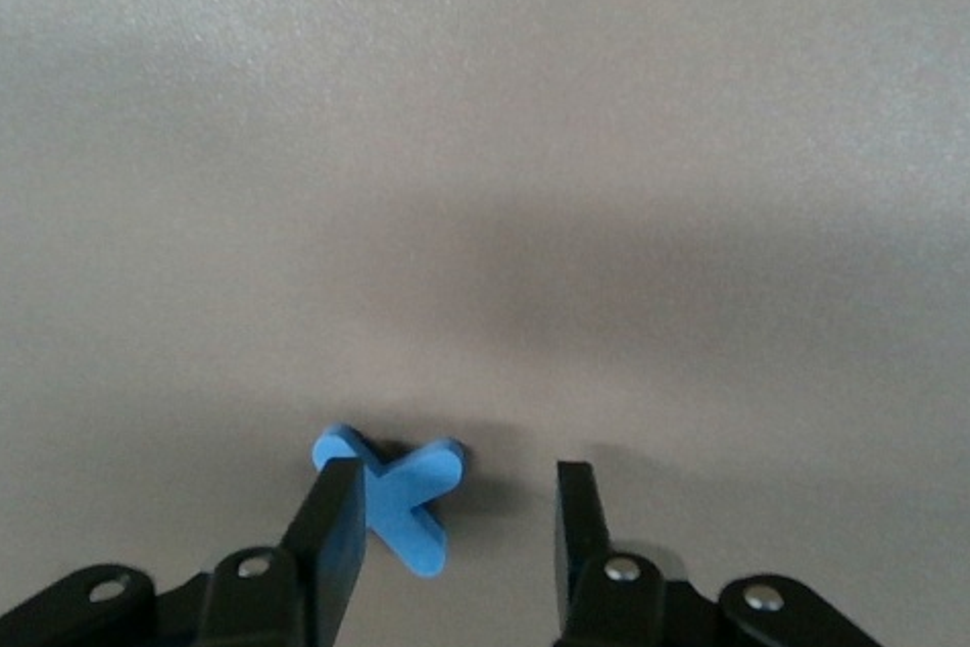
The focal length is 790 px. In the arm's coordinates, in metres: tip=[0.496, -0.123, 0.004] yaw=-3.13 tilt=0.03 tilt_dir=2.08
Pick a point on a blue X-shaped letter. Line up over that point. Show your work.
Blue X-shaped letter: at (397, 496)
Where the gripper would land: (459, 504)
Error right in the picture ≈ -0.012 m
Error up in the picture ≈ 0.006 m
Picture right, in the arm's axes = (cos(yaw), sin(yaw)) = (cos(-3.13), sin(-3.13)) = (-1.000, -0.012)
Picture up, in the arm's axes = (-sin(yaw), cos(yaw)) = (0.012, -1.000)
Move = error right · picture right + error up · picture up = -0.012 · (-1.000, -0.012) + 0.006 · (0.012, -1.000) = (0.012, -0.006) m
Target = tip + move = (0.496, -0.123) + (0.012, -0.006) = (0.508, -0.129) m
Distance to move = √(0.012² + (-0.006)²) = 0.013 m
Lined up before the move (within 0.02 m)? 0.013 < 0.02, so yes
